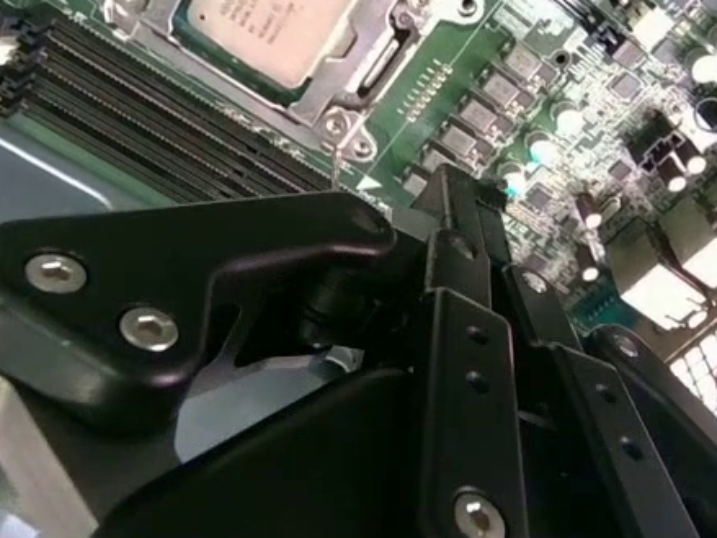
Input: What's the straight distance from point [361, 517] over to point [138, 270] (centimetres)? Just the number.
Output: 3.9
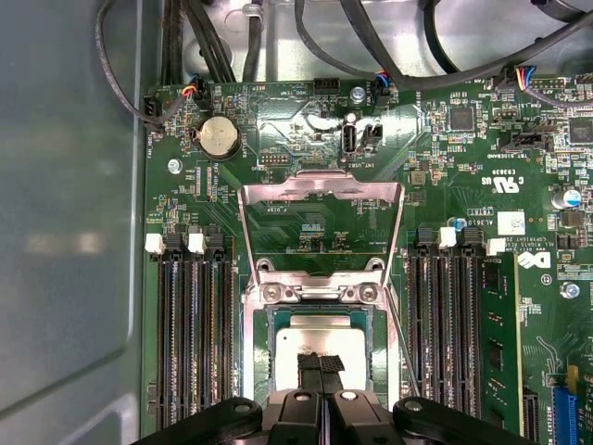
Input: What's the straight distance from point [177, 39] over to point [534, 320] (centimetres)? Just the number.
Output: 24.1
